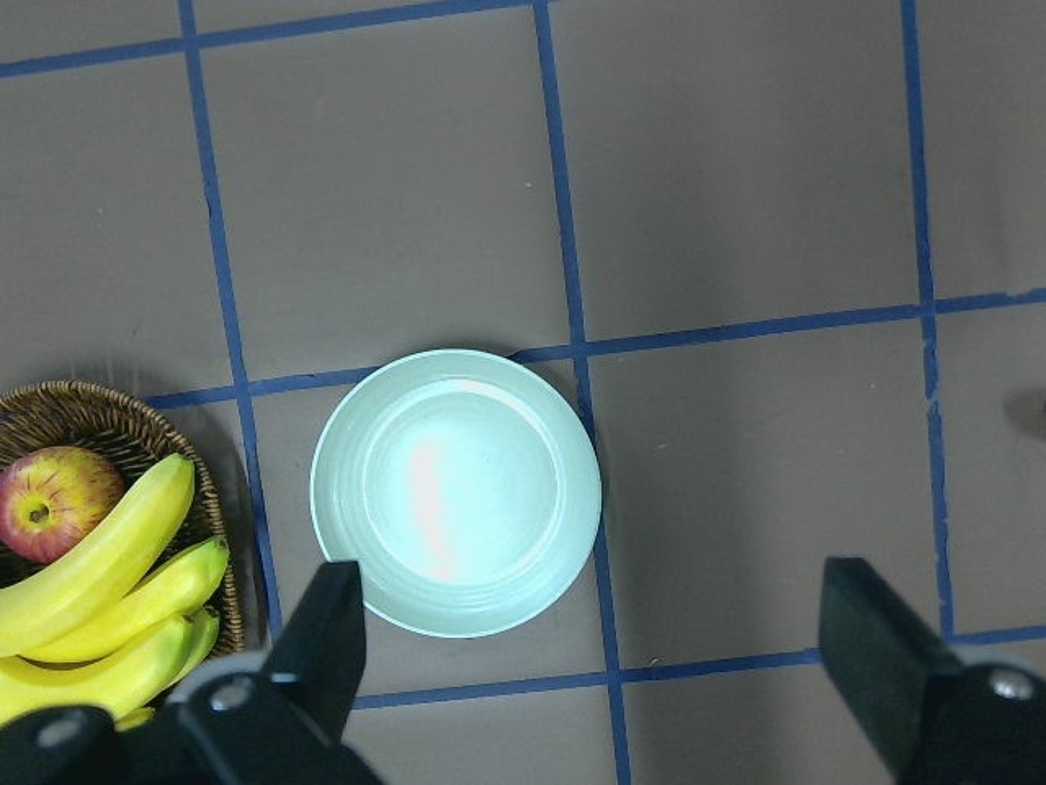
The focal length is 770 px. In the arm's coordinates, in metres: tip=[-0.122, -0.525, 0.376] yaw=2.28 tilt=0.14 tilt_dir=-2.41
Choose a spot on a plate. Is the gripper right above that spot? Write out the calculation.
Plate: at (455, 478)
Spot straight below the gripper: (568, 412)
Offset right in the image ≈ -0.078 m
Offset up in the image ≈ -0.046 m
Image right, in the arm's axes = (cos(yaw), sin(yaw)) = (cos(2.28), sin(2.28)) = (-0.651, 0.759)
Image up, in the arm's axes = (-sin(yaw), cos(yaw)) = (-0.759, -0.651)
Move = offset right × image right + offset up × image up = -0.078 × (-0.651, 0.759) + (-0.046) × (-0.759, -0.651) = (0.086, -0.029) m
Target = tip + move = (-0.122, -0.525) + (0.086, -0.029) = (-0.036, -0.554) m
Distance to move = √(0.086² + (-0.029)²) = 0.091 m
Lined up (within 0.02 m)? 0.091 ≥ 0.02, so no
